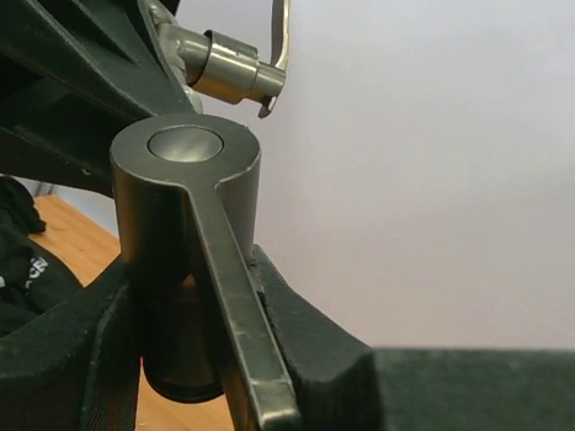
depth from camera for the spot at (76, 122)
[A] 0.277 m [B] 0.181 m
[B]
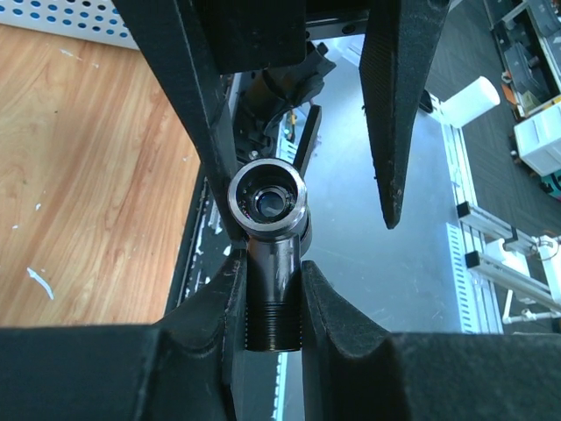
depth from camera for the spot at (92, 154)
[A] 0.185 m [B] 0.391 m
[B]
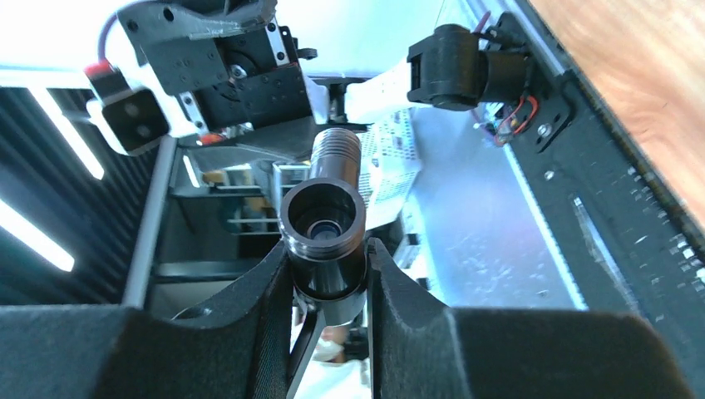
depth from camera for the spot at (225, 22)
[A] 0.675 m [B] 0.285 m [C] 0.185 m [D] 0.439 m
[C]
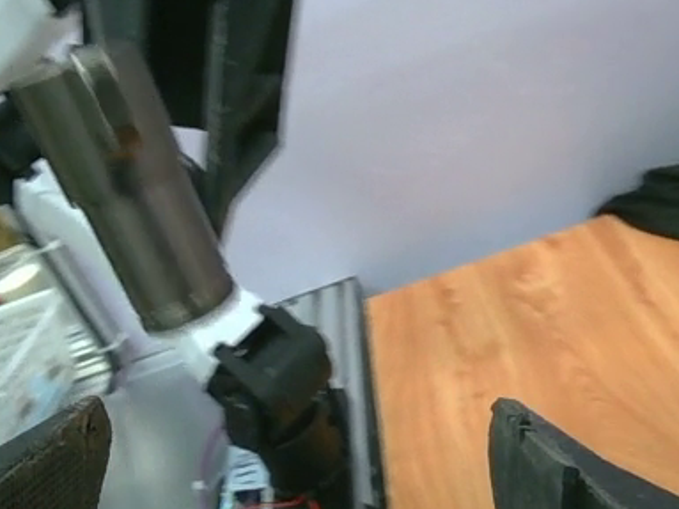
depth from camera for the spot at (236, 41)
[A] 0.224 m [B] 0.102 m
[A]
